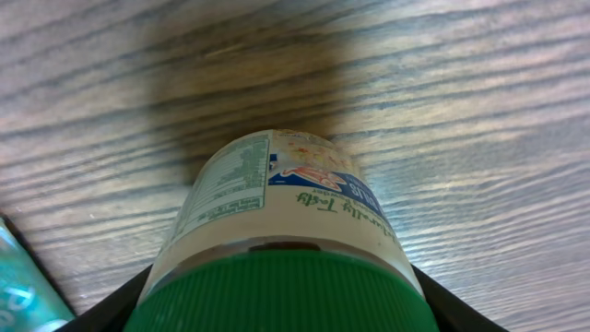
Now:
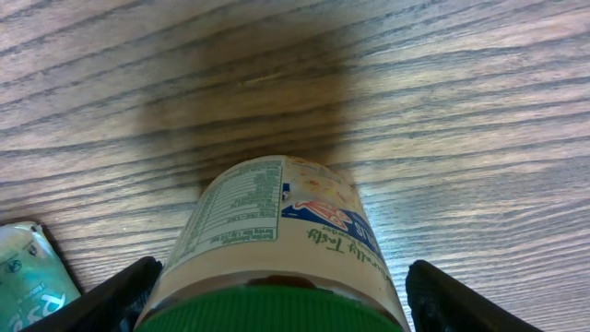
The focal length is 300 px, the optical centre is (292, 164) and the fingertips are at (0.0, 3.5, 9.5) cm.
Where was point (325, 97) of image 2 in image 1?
[290, 68]
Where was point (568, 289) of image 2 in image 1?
[544, 258]
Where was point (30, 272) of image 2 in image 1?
out of view
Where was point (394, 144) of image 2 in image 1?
[363, 116]
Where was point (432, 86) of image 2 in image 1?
[399, 53]
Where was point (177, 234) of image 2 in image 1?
[148, 220]
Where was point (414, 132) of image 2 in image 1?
[383, 103]
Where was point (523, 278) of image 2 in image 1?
[500, 250]
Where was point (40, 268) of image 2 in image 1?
[2, 260]
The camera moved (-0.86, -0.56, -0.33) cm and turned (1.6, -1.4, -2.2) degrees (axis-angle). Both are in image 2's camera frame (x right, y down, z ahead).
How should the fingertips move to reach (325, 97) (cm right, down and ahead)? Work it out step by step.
In image 1: (290, 68)
Lens distortion: small
With the camera's turn undone = (290, 68) rotated by (-1.6, 1.4, 2.2) degrees = (301, 77)
Shift in x = 301 − 325 = -24 px
Pixels from centre = 301 − 292 = 9 px
Depth = (focal length × move right − pixels from centre × move ahead) / shift = (300 × (-0.86) − 9 × (-0.33)) / (-24) = (-258 − (-2.97)) / (-24) = -255.03 / (-24) = 10.6 cm
Right of the camera = (x − centre x) × depth / focal length = (325 − 292) × 10.6 / 300 = 1.2 cm
Down from the camera = (y − centre y) × depth / focal length = (97 − 164) × 10.6 / 300 = -2.4 cm
Offset = (right, down, depth) − fingertips = (1.2, -2.4, 10.6) − (0.0, 3.5, 9.5) = (1.2, -5.9, 1.1) cm
If I closed now, would that point be between the fingertips? no
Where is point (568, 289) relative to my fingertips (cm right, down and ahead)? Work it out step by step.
In image 1: (544, 258)
Lens distortion: small
With the camera's turn undone = (544, 258) rotated by (-1.6, 1.4, 2.2) degrees = (555, 279)
Shift in x = 555 − 568 = -13 px
Pixels from centre = 555 − 292 = 263 px
Depth = (focal length × move right − pixels from centre × move ahead) / shift = (300 × (-0.86) − 263 × (-0.33)) / (-13) = (-258 − (-86.79)) / (-13) = -171.21 / (-13) = 13.2 cm
Right of the camera ≈ 12.3 cm
Down from the camera ≈ 5.5 cm
Offset = (right, down, depth) − fingertips = (12.3, 5.5, 13.2) − (0.0, 3.5, 9.5) = (12.3, 2.0, 3.7) cm
If I closed now, would that point be between the fingertips? no
